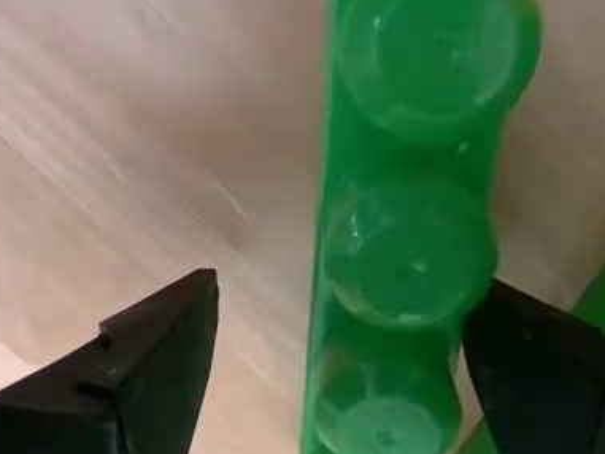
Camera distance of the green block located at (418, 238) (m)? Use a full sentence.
Looking through the camera, the green block located at (418, 238) is about 0.07 m away.
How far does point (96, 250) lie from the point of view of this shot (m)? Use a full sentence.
The camera is separated from point (96, 250) by 0.12 m.
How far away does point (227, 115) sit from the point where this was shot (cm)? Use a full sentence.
Along the camera's viewing axis, point (227, 115) is 11 cm out.
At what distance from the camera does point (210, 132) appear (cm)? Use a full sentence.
Relative to the camera, point (210, 132) sits at a depth of 11 cm.
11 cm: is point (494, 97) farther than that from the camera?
Nope.
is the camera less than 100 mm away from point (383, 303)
Yep.
